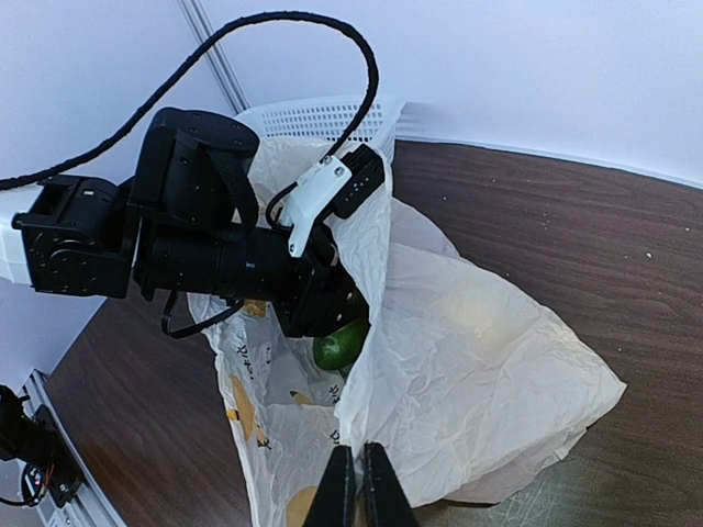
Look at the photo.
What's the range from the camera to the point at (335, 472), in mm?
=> It's about 76 mm away.
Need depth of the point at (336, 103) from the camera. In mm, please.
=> That's 574 mm.
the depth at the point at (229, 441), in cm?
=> Its depth is about 35 cm.
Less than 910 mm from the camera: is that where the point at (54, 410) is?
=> Yes.
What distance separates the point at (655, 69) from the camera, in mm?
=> Somewhere near 333 mm.
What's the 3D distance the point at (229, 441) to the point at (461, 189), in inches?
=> Straight line: 17 in.
